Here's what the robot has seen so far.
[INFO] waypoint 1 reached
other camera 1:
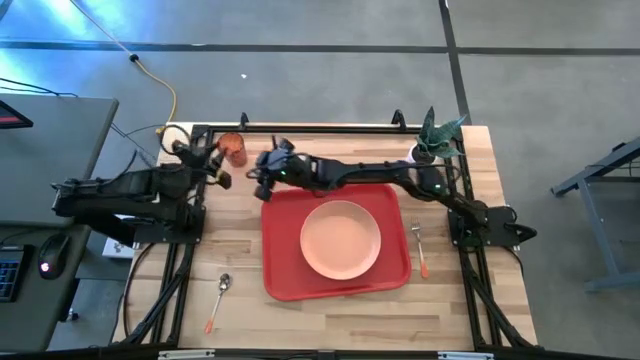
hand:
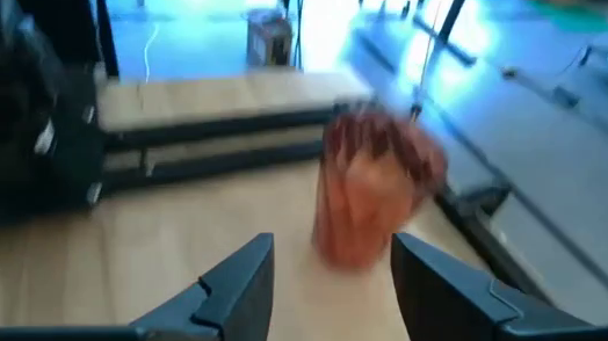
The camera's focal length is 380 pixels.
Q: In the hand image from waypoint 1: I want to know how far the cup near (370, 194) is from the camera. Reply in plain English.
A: Roughly 26.1 centimeters from the viewpoint.
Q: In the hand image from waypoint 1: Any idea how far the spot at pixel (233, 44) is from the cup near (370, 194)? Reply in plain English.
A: Roughly 233.2 centimeters.
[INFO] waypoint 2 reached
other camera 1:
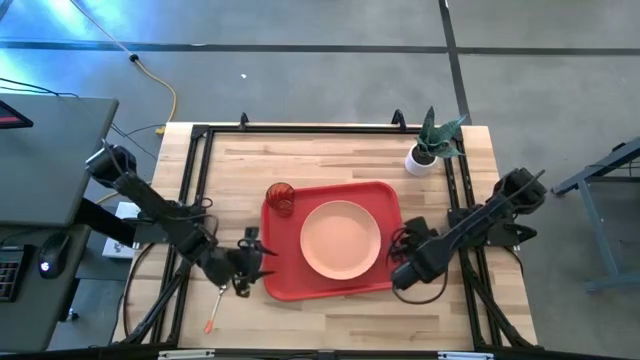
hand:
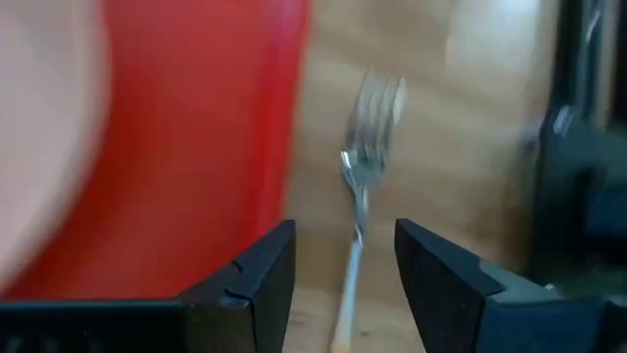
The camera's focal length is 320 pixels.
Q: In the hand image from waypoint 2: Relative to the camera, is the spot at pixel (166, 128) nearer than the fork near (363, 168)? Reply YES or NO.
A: YES.
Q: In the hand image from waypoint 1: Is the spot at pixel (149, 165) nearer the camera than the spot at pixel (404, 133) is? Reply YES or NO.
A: NO.
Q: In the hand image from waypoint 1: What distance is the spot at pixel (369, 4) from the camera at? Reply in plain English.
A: I'd say 361.5 centimeters.
